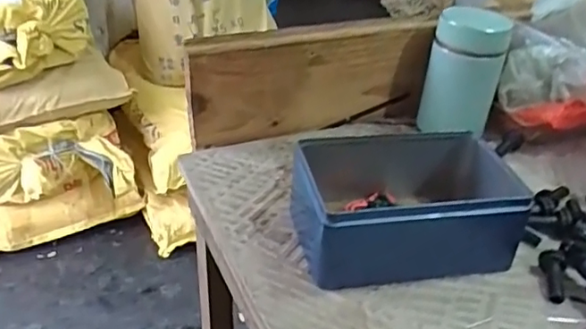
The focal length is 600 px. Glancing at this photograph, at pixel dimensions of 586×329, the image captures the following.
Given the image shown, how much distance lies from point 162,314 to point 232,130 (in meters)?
1.047

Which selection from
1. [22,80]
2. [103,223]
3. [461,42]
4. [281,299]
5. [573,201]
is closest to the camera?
[281,299]

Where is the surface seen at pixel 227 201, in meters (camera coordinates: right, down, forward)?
(-0.052, 0.029, 0.471)

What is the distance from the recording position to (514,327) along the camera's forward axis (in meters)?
0.372

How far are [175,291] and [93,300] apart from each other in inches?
8.13

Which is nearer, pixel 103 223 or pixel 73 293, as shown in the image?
pixel 73 293

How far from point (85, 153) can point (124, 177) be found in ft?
0.483

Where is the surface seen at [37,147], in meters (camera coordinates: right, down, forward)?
(-0.685, -0.047, 1.602)

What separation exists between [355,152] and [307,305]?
0.125 m

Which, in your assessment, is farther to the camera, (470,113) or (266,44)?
(470,113)

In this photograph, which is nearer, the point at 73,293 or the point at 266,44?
the point at 266,44

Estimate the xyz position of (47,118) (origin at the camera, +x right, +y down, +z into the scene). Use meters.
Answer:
(-0.656, -0.123, 1.596)

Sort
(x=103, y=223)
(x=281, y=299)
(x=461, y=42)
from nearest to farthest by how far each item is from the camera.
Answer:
(x=281, y=299) < (x=461, y=42) < (x=103, y=223)

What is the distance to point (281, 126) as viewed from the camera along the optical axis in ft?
1.842

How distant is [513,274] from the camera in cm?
41.5

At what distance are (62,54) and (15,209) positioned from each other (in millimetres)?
452

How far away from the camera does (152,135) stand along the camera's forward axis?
1.745m

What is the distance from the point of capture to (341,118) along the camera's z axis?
582 mm

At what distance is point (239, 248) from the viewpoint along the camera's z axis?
428 millimetres

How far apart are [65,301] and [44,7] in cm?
75.3

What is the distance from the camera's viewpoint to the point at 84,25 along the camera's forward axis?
1585 mm

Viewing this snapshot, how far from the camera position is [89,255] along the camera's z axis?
1732 mm

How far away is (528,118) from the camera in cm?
56.2
